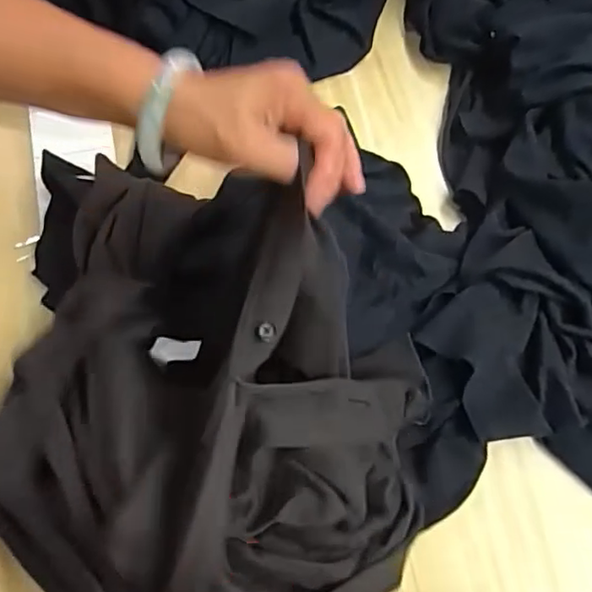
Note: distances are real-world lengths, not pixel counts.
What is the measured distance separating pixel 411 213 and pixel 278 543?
0.290 metres

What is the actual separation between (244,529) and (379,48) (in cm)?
44.2

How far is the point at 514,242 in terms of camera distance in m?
0.474

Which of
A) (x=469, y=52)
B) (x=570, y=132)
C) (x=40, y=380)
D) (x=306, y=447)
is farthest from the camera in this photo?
(x=469, y=52)

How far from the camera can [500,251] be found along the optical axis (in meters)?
0.466

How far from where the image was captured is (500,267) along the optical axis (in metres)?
0.452

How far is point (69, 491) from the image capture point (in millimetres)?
404

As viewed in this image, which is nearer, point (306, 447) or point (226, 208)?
point (306, 447)

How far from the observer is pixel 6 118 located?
1.776 feet

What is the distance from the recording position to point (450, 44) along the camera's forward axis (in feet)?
1.774

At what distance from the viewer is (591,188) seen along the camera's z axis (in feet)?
1.488

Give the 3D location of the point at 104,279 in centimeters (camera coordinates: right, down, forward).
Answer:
(-14.9, -1.3, 45.1)

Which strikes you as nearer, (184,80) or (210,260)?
(184,80)

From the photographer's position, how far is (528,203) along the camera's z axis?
48.7cm

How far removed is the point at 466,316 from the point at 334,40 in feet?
0.972

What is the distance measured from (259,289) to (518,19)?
14.61 inches

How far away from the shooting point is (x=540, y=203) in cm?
48.0

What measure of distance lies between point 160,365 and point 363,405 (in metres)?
0.165

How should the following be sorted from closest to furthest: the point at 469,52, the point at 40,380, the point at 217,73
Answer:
the point at 217,73 < the point at 40,380 < the point at 469,52

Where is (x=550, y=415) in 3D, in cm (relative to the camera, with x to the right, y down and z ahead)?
(19.3, 9.1, 46.4)

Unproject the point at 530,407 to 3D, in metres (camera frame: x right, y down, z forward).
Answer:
(0.177, 0.084, 0.460)

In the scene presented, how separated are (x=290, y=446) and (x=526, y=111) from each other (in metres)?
0.356

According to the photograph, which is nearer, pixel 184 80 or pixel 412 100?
pixel 184 80
